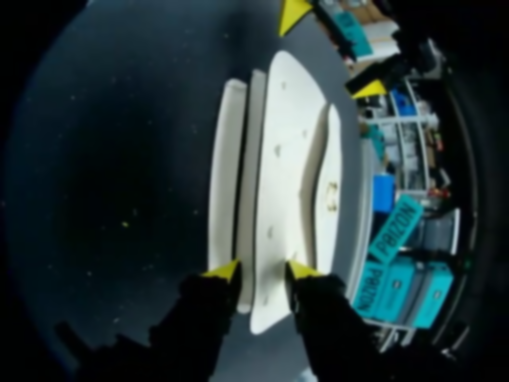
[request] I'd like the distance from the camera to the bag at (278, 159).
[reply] Maybe 10.0 cm.
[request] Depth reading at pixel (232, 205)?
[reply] Estimated at 13.0 cm.
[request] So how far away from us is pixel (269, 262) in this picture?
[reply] The camera is 9.9 cm from pixel (269, 262).
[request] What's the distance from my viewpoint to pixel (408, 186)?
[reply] The depth is 175.4 cm.
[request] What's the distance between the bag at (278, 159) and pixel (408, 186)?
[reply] About 265.7 cm, straight-line.
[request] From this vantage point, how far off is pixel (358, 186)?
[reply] It's about 44.8 cm away.
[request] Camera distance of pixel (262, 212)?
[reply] The depth is 9.3 cm.
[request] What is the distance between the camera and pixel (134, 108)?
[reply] About 7.6 cm.
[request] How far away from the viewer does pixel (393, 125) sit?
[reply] About 192.3 cm from the camera.
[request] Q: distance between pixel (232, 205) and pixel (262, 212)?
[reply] roughly 4.4 cm
